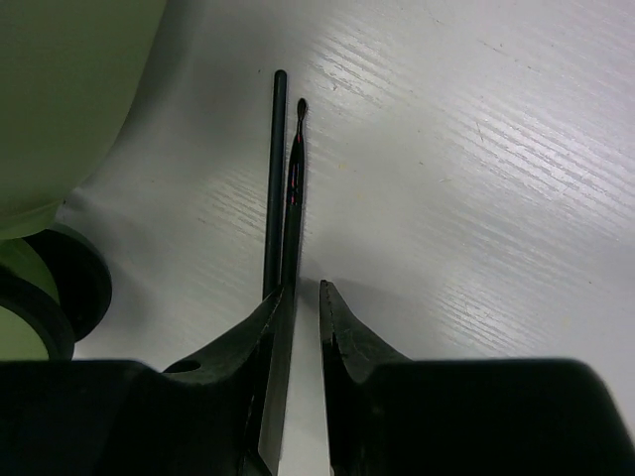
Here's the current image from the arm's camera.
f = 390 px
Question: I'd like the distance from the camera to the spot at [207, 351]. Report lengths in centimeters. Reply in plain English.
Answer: From the viewpoint of this photo, the spot at [207, 351] is 8.4 cm away.

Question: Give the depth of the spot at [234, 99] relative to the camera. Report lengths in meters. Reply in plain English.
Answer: Along the camera's viewing axis, the spot at [234, 99] is 0.145 m out.

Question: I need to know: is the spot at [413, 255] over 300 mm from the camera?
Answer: no

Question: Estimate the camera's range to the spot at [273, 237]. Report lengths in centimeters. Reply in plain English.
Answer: The distance from the camera to the spot at [273, 237] is 15.6 cm.

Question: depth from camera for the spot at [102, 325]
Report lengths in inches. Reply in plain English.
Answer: The estimated depth of the spot at [102, 325] from the camera is 7.3 in.

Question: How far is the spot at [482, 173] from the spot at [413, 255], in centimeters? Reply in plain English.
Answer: The spot at [413, 255] lies at a distance from the spot at [482, 173] of about 3.9 cm.

